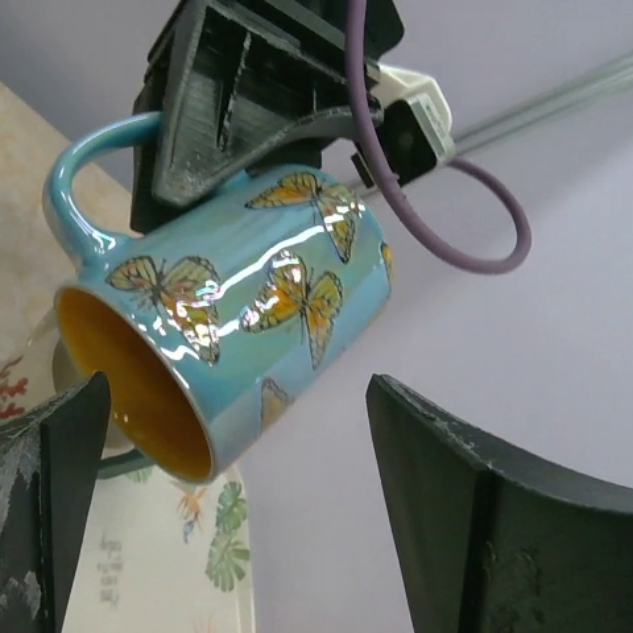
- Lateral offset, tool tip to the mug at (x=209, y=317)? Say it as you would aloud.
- One centimetre left.
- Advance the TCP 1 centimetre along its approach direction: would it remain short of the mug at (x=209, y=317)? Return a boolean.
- True
